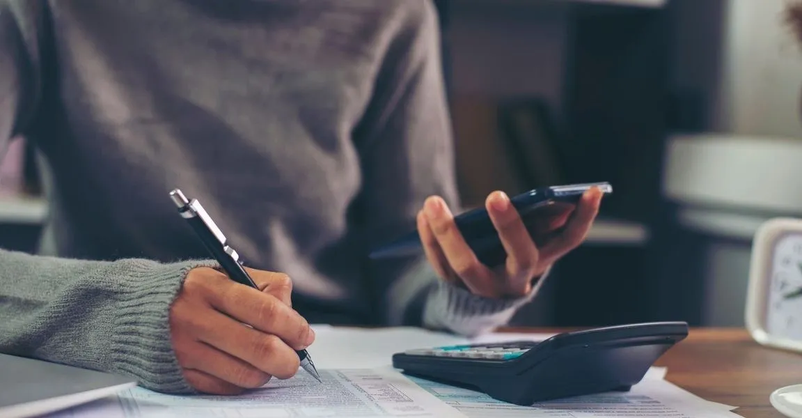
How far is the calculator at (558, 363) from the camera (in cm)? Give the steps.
Opposite edges: (393, 366), (687, 331)
Actual size: about 18.6 cm
Size in the image = sqrt((687 - 393)^2 + (366 - 331)^2) = 296 px
Focal length: about 830 px
Distance from the camera = focal length * actual size / size in the image = 830 * 18.6 / 296 = 52.2 cm
